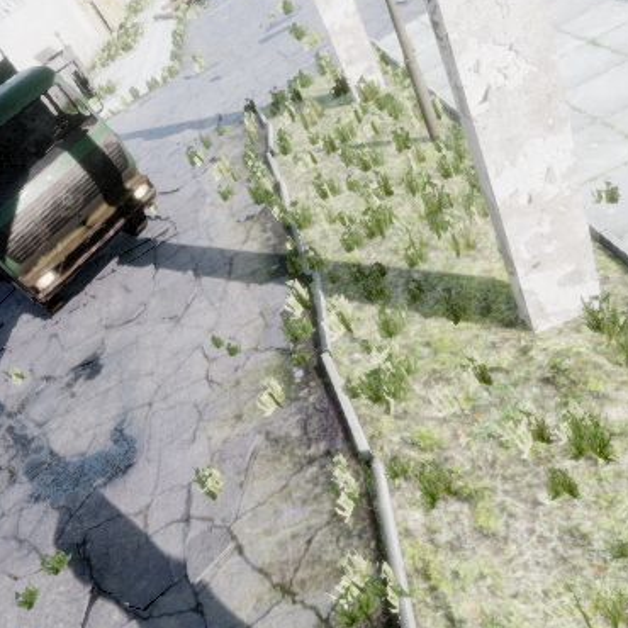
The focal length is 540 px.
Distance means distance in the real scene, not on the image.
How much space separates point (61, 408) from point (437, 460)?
567 centimetres

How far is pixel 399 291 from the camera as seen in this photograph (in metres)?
6.57

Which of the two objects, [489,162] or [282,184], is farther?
[282,184]

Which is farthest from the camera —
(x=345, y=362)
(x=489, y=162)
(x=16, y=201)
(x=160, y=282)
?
(x=160, y=282)

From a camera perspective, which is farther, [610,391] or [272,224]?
[272,224]

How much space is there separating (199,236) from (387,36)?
268 inches

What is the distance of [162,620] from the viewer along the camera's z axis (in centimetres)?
480

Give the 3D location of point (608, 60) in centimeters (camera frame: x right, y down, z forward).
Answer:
(395, -350, 811)

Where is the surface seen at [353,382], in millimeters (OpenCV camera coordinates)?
(377, 715, 5867)

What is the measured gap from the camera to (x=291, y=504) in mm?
5128

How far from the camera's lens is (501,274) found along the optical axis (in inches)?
241

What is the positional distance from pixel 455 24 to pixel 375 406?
3.38 metres

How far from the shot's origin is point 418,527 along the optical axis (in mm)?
4552

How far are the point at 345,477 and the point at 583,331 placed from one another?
2.47m

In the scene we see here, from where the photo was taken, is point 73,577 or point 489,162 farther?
point 73,577

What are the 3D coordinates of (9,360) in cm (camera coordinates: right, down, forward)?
(-585, 89, 966)

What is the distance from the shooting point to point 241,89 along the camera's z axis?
15.0m

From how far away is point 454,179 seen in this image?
7.68m

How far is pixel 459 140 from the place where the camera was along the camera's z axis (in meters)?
7.71

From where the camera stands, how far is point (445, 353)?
5.66m

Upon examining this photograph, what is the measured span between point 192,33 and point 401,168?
21309mm

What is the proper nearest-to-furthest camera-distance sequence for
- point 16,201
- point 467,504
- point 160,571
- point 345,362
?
1. point 467,504
2. point 160,571
3. point 345,362
4. point 16,201

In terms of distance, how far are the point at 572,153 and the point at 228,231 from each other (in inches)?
243
